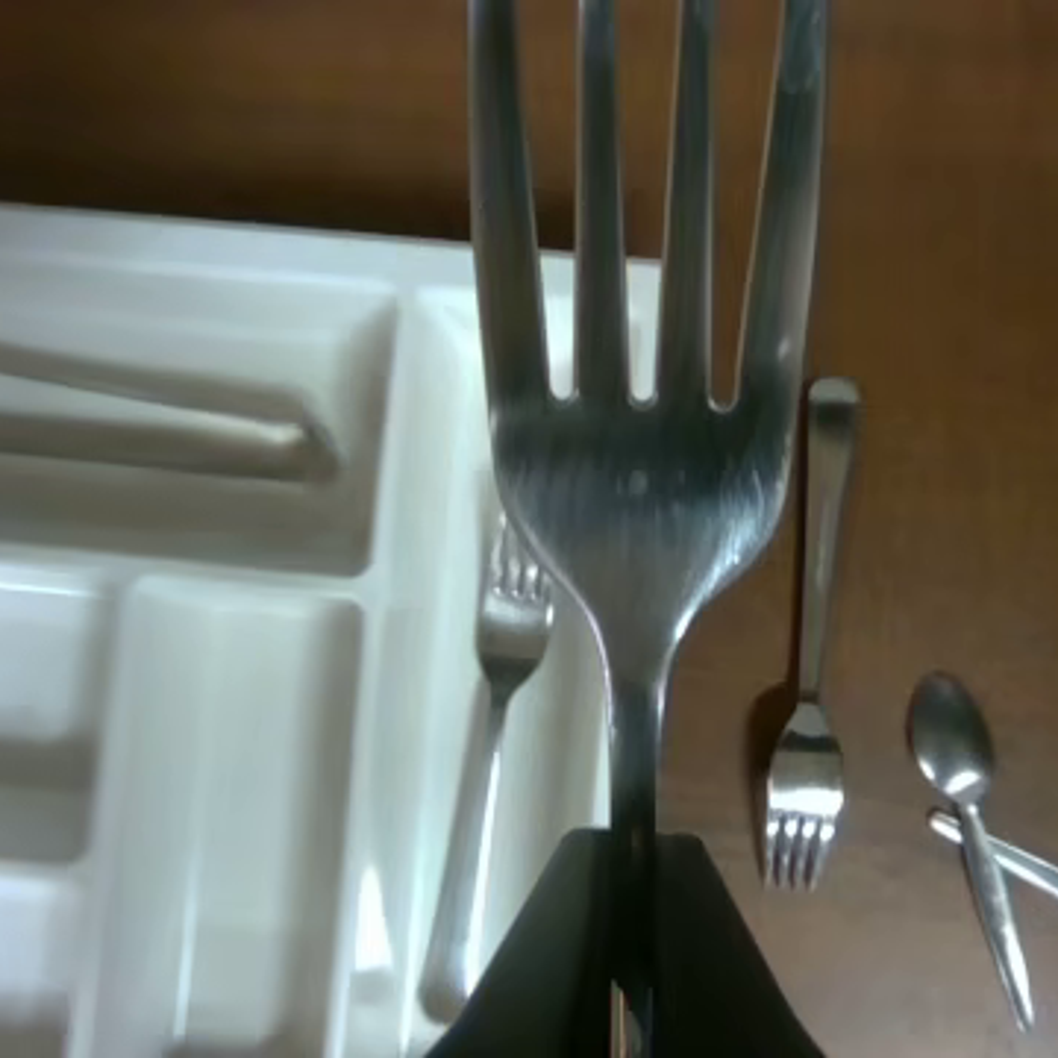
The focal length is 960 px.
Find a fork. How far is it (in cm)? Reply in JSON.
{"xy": [803, 765], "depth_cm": 35.1}
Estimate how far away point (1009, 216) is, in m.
0.358
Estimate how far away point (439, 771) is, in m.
0.350
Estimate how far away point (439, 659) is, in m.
0.351
